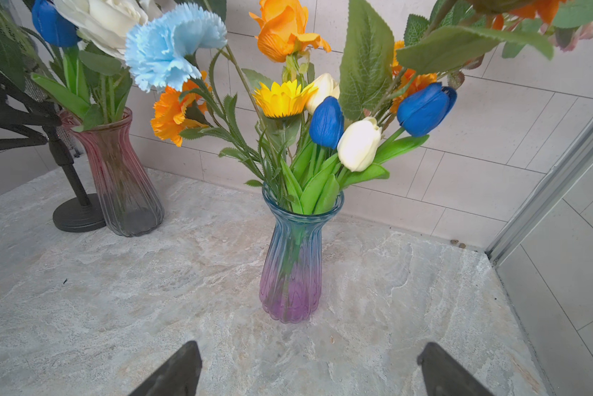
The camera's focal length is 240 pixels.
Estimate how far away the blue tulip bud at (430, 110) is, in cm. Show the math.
Physical size ≈ 3.0 cm
Edge pixels: (415, 93), (440, 122)
Size in pixels = √((440 − 415)² + (122 − 93)²) = 38 px
Depth = focal length × physical size ÷ size in pixels = 240 × 3.0 ÷ 38 = 18.9 cm
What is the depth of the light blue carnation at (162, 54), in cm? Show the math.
Physical size ≈ 7.4 cm
Edge pixels: (130, 70), (224, 26)
Size in pixels = √((224 − 130)² + (70 − 26)²) = 104 px
Depth = focal length × physical size ÷ size in pixels = 240 × 7.4 ÷ 104 = 17.1 cm
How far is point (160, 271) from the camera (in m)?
0.442
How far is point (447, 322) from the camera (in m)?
0.432
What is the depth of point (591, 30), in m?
0.233
